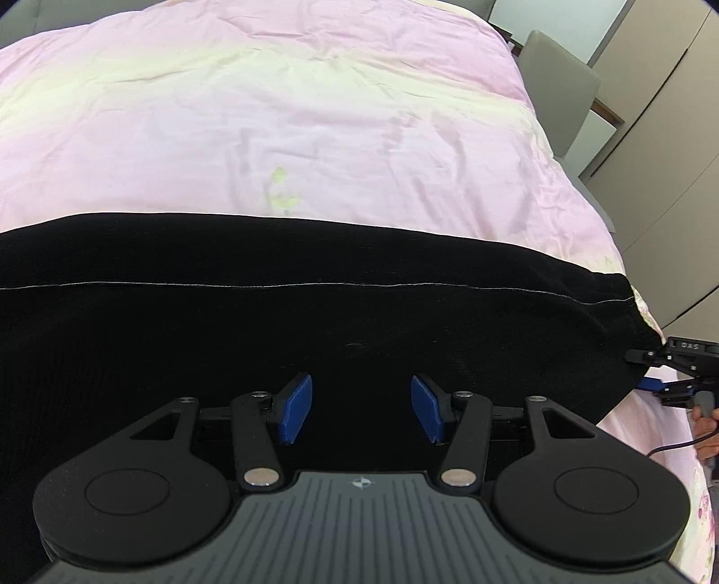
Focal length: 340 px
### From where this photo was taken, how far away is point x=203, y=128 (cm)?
30.5

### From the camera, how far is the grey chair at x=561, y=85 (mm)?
790

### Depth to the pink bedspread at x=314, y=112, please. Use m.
0.372

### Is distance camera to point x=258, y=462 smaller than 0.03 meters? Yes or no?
no

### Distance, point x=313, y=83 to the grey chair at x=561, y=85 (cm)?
93.4

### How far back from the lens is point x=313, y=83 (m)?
0.413

